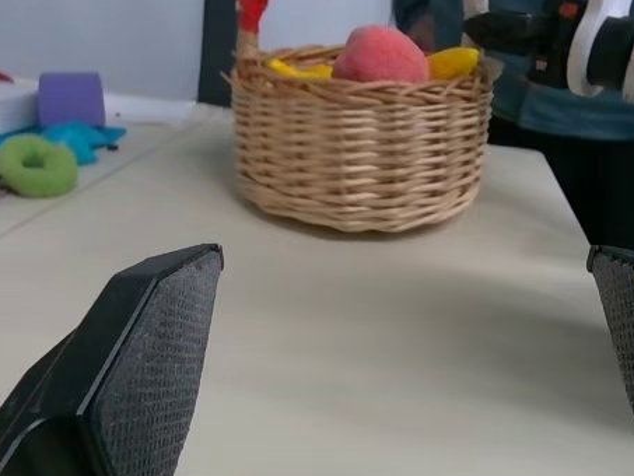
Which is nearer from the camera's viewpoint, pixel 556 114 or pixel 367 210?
pixel 367 210

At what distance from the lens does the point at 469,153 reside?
39.2 centimetres

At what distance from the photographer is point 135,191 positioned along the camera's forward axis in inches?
17.27

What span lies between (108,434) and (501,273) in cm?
31.9

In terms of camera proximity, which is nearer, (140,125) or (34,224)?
(34,224)

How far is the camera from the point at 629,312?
8.7cm

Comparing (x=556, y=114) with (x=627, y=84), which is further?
(x=556, y=114)

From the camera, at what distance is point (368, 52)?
369 mm

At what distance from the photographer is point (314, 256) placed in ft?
1.162

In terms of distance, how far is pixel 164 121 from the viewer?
2.055 feet

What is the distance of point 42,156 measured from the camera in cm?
42.8

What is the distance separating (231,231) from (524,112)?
509 millimetres

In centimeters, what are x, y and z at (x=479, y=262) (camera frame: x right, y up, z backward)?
(10.8, -1.6, -36.1)

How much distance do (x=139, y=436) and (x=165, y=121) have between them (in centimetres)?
59.7

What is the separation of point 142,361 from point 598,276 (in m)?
0.080

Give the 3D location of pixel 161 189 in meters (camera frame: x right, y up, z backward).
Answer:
(-0.121, 0.038, -0.442)

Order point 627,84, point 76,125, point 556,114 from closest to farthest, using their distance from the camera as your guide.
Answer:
point 627,84 < point 76,125 < point 556,114

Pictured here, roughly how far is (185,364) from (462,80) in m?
0.335

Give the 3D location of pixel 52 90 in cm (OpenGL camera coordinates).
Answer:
(-23.7, 13.3, -50.9)

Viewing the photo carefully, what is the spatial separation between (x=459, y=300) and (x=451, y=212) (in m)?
0.102

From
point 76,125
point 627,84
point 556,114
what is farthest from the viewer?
point 556,114

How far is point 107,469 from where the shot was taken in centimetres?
6.3

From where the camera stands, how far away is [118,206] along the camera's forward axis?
0.409 m
